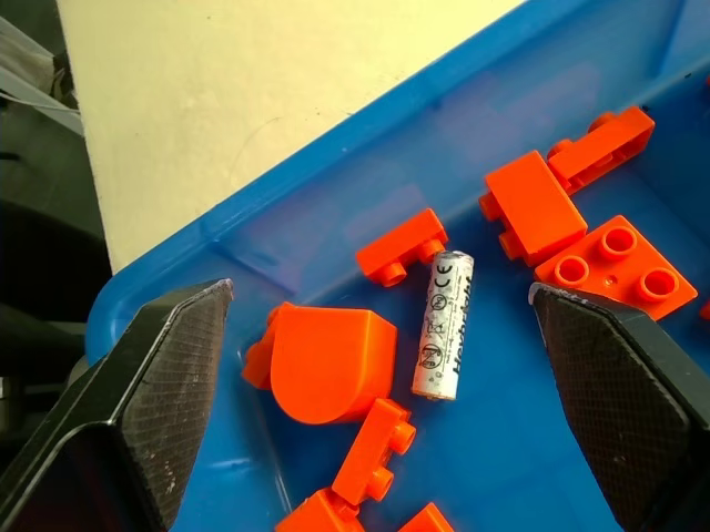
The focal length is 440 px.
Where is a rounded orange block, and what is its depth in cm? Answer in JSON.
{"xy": [334, 354], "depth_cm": 13.0}
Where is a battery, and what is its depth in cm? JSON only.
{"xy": [437, 368], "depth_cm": 13.4}
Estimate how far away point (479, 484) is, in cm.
13.0
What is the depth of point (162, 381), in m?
0.066
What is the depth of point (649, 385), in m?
0.062
